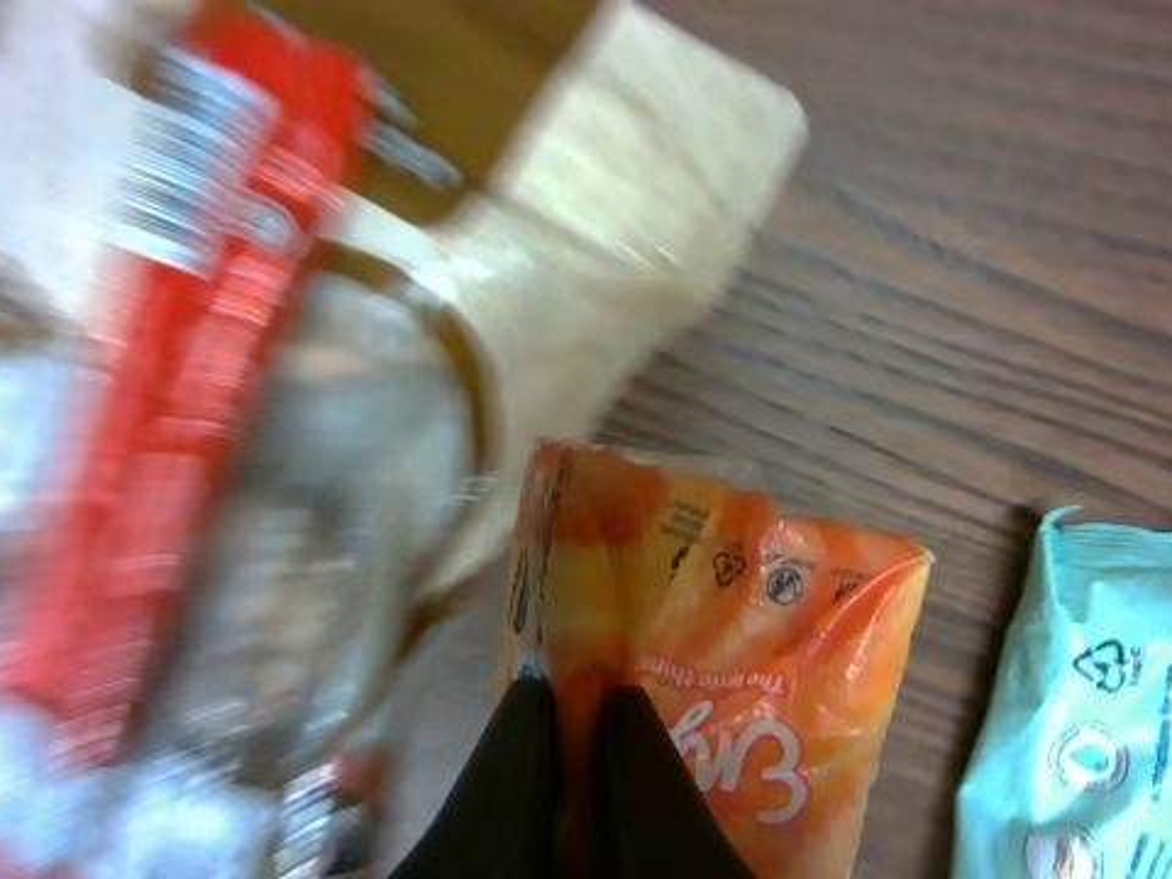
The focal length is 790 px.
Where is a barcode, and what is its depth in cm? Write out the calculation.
Pixel: (208, 120)
Opposite edges: (154, 260), (222, 69)
Size in the image = sqrt((222 - 154)**2 + (260 - 69)**2) = 203 px
Real size ~ 3.3 cm
Distance = focal length * real size / size in the image = 790 * 3.3 / 203 = 12.8 cm
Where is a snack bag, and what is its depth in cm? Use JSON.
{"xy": [689, 596], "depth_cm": 9.4}
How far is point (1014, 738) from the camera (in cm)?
14.2
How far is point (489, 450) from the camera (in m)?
0.15
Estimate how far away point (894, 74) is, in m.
0.15
